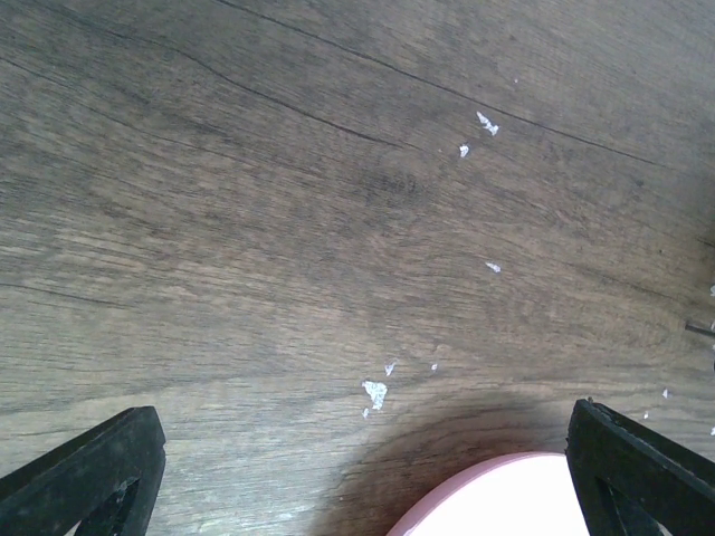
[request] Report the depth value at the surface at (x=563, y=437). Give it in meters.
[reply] Estimated at 0.259 m.
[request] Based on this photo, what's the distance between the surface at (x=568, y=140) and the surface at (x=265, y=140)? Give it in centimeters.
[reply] It comes to 16.6 cm.
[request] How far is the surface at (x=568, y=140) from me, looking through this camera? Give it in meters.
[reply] Around 0.237 m.
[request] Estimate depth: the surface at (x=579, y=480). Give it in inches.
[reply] The camera is 3.6 in from the surface at (x=579, y=480).
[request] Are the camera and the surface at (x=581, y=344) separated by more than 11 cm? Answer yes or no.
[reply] Yes
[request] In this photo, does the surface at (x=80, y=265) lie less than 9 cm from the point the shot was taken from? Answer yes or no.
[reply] No
